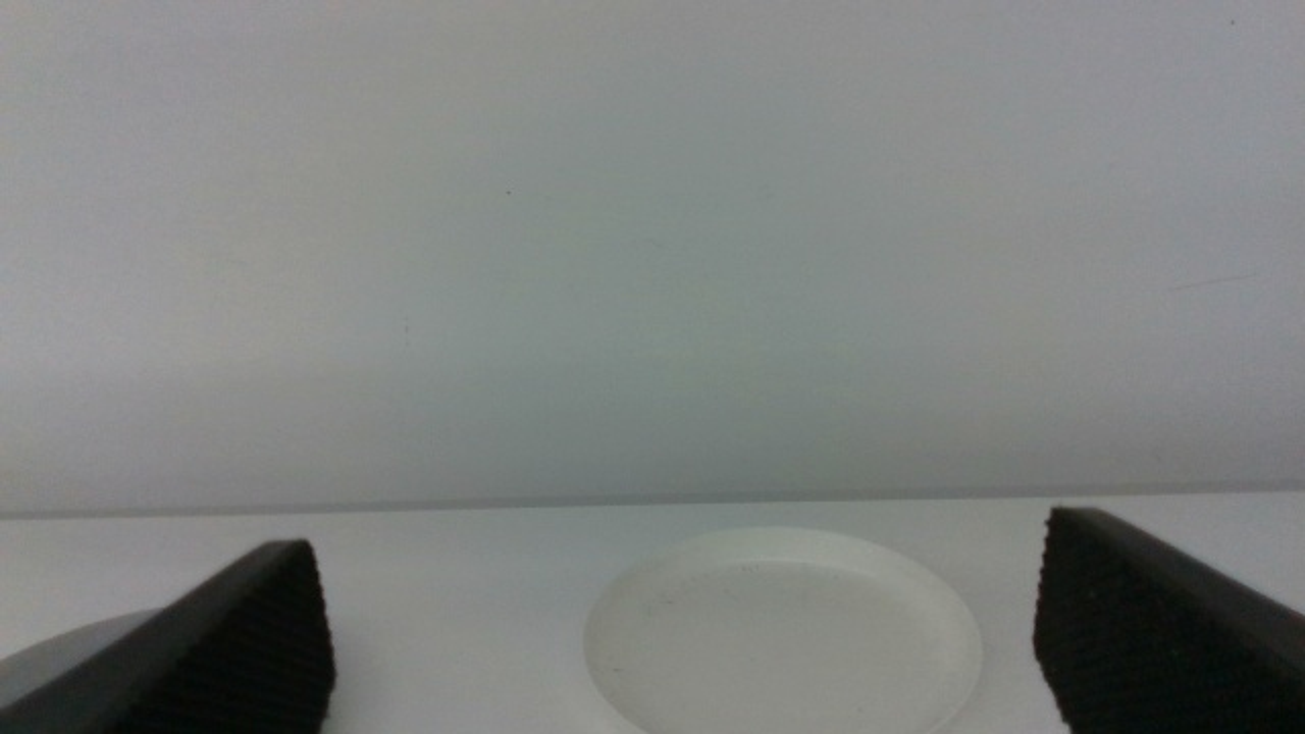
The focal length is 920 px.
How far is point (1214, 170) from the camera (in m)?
0.58
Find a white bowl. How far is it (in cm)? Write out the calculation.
Location: (786, 633)
Edge pixels: (586, 630), (977, 630)
Size in the image = 977 - 586 = 391 px
Actual size: about 19.7 cm
Distance = focal length * actual size / size in the image = 920 * 19.7 / 391 = 46.4 cm
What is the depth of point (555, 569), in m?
0.55
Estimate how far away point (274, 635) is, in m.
0.11
